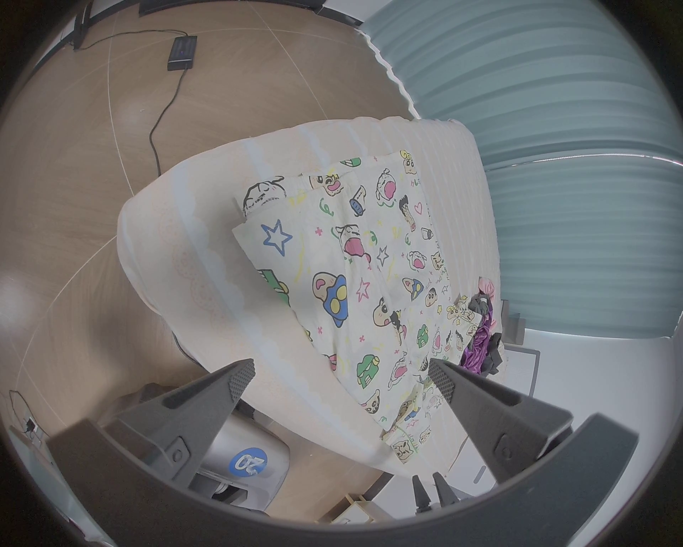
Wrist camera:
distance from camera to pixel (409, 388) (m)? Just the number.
0.302
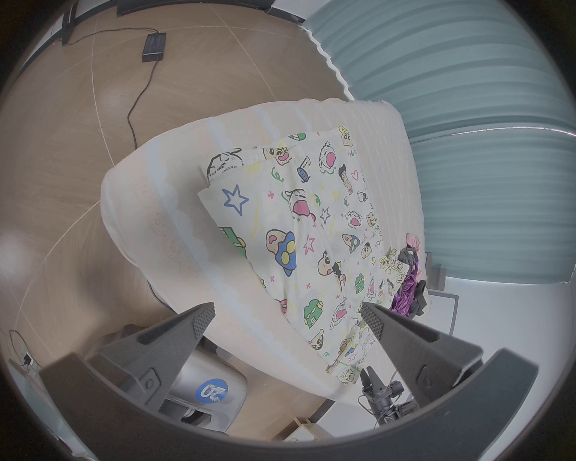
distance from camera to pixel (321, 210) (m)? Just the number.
0.241
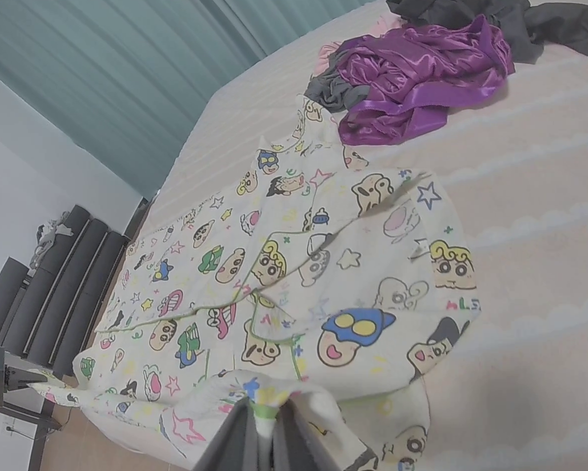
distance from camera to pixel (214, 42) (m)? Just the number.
1.316
